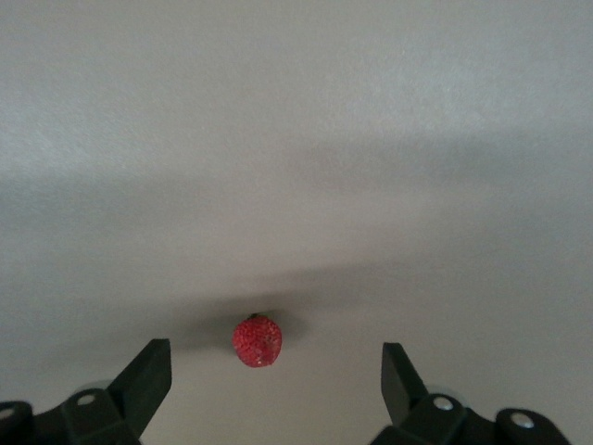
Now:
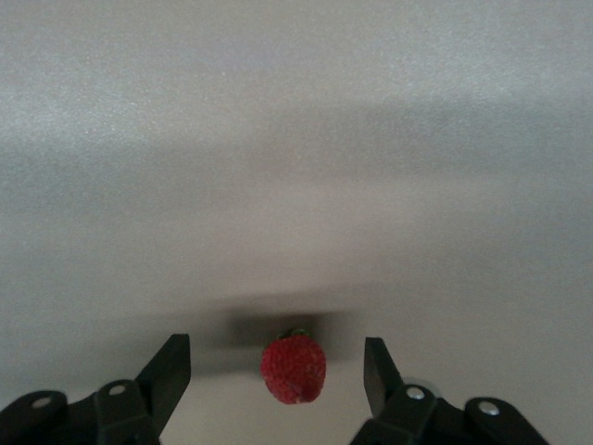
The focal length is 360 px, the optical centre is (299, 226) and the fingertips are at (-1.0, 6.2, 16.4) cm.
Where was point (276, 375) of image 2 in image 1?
[243, 344]
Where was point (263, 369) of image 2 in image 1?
[234, 340]
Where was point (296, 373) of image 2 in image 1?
[257, 341]
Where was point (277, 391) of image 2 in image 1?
[244, 356]
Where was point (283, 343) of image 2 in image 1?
[249, 321]
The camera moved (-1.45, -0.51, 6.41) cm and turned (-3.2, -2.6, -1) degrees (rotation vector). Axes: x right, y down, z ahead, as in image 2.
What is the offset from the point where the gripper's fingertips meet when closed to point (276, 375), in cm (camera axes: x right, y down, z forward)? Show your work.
Match in image 1: (243, 344)
Lens distortion: small
Corrected for the turn = (243, 344) rotated by (3.2, 2.6, 1) degrees = (259, 321)
Parallax in y = 321 − 375 = -54 px
Pixels from centre = 321 − 226 = 95 px
Depth = (focal length × move down − pixels from centre × move ahead) ÷ parallax = (360 × (-0.51) − 95 × 6.41) ÷ (-54) = (-183.6 − 608.95) ÷ (-54) = -792.55 ÷ (-54) = 14.7 cm
Right of the camera = (x − centre x) × depth ÷ focal length = (276 − 299) × 14.7 ÷ 360 = -0.9 cm
Down from the camera = (y − centre y) × depth ÷ focal length = (375 − 226) × 14.7 ÷ 360 = 6.1 cm
From the fingertips = (right, down, depth) − fingertips = (-0.9, 6.1, 14.7) − (-1.0, 6.2, 16.4) = (0.1, -0.1, -1.7) cm
Is that point where the fingertips would close? yes
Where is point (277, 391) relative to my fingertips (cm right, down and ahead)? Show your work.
Match in image 1: (244, 356)
Lens distortion: small
Corrected for the turn = (244, 356) rotated by (3.2, 2.6, 1) degrees = (259, 332)
Parallax in y = 332 − 391 = -59 px
Pixels from centre = 332 − 226 = 106 px
Depth = (focal length × move down − pixels from centre × move ahead) ÷ parallax = (360 × (-0.51) − 106 × 6.41) ÷ (-59) = (-183.6 − 679.46) ÷ (-59) = -863.06 ÷ (-59) = 14.6 cm
Right of the camera = (x − centre x) × depth ÷ focal length = (277 − 299) × 14.6 ÷ 360 = -0.9 cm
Down from the camera = (y − centre y) × depth ÷ focal length = (391 − 226) × 14.6 ÷ 360 = 6.7 cm
From the fingertips = (right, down, depth) − fingertips = (-0.9, 6.7, 14.6) − (-1.0, 6.2, 16.4) = (0.1, 0.5, -1.8) cm
Is that point where the fingertips would close? yes
